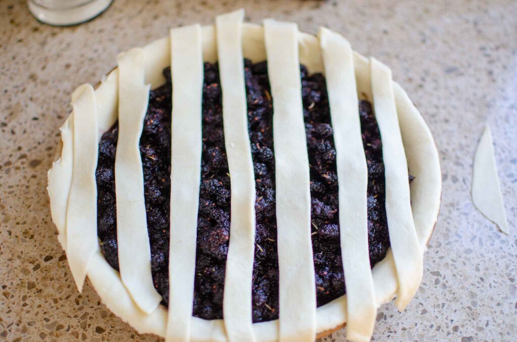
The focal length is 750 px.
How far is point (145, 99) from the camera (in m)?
0.502
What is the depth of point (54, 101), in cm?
57.5
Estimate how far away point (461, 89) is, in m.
0.597
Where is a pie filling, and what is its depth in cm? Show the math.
Position in the image: (264, 191)
Opposite edges: (99, 191), (383, 194)
Size in pixels = sqrt((383 - 99)^2 + (194 - 191)^2) = 284 px
Real size: about 18.0 cm
Distance from the camera = focal length * real size / size in pixels = 750 * 18.0 / 284 = 47.5 cm
